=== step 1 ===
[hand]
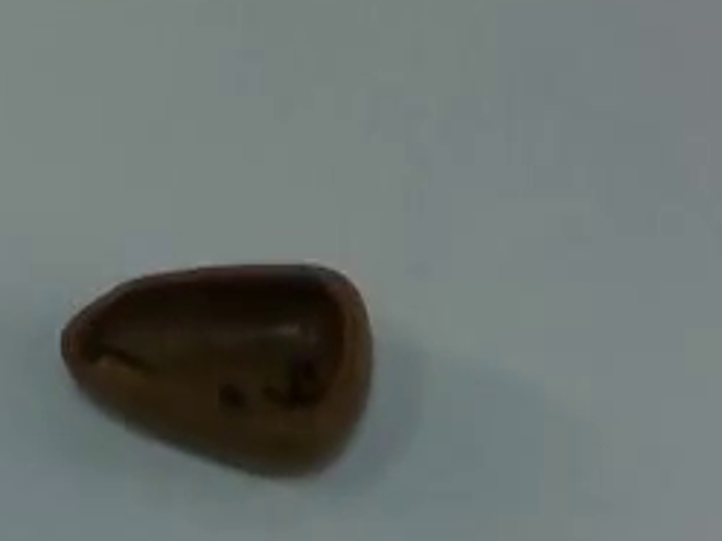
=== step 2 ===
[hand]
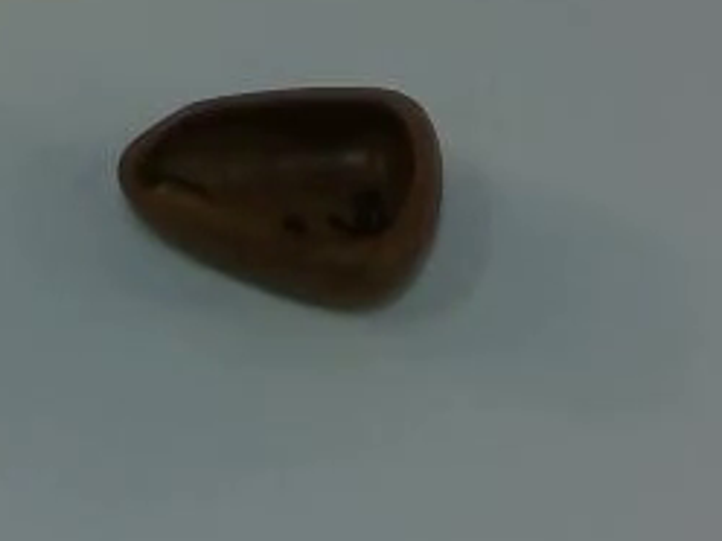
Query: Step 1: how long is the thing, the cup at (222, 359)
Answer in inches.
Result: It's 3.6 in long.
